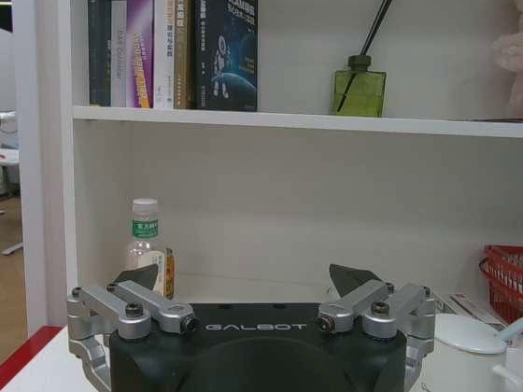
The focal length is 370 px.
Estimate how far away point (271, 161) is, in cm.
74.6
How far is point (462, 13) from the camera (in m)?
0.663
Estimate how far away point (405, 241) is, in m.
0.742
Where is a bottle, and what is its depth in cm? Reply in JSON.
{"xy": [360, 88], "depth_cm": 66.8}
